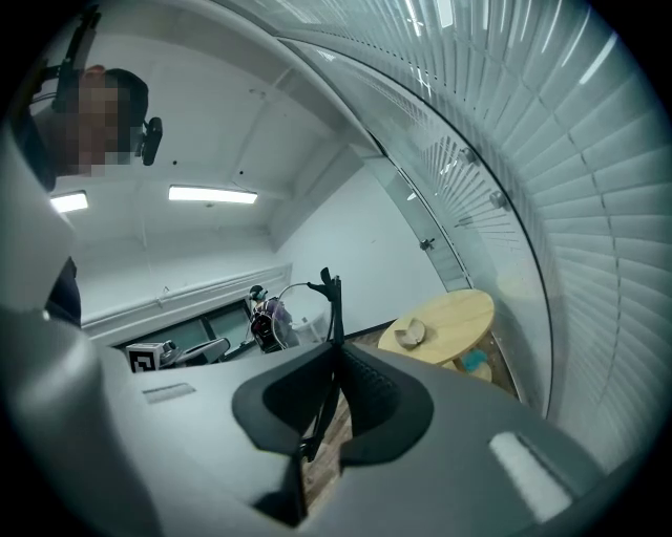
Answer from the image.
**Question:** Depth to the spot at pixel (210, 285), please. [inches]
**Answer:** 84.2 in

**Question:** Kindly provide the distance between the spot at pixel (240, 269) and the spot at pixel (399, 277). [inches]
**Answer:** 116.9 in

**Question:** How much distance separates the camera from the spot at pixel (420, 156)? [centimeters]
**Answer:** 65.7 cm

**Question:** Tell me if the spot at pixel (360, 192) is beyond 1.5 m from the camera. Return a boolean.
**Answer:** true

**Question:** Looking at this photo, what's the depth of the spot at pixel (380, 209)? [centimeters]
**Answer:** 226.7 cm

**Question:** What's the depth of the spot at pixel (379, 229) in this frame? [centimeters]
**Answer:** 234.1 cm

